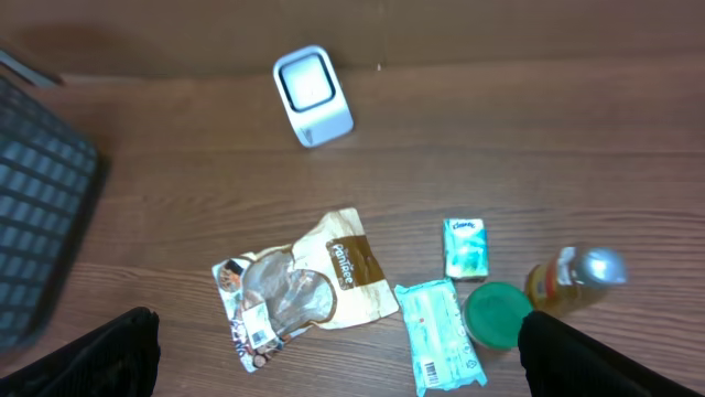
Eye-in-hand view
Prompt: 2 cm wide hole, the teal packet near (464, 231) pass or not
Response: no

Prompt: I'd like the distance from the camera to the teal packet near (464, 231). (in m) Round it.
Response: roughly 0.46 m

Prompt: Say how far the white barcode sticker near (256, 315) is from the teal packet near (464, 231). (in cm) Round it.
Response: roughly 29 cm

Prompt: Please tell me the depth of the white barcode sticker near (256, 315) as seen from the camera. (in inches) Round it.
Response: roughly 18 in

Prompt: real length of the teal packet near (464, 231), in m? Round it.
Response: roughly 0.07 m

